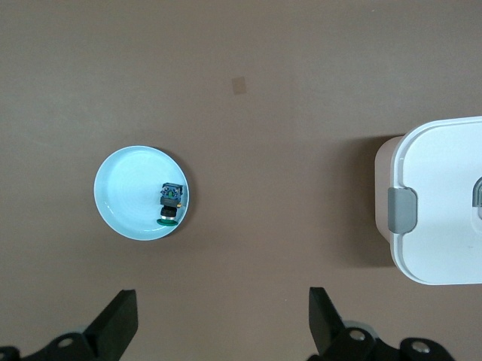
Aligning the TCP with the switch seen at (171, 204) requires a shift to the left.
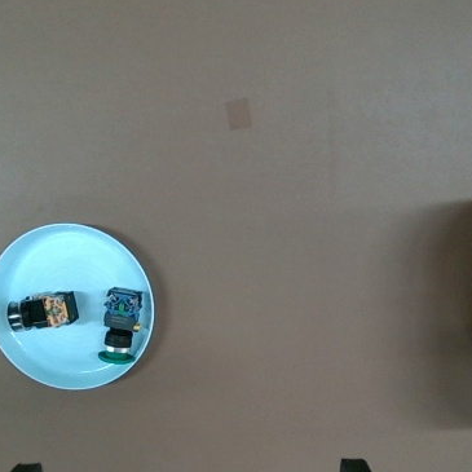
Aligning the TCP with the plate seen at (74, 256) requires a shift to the left.
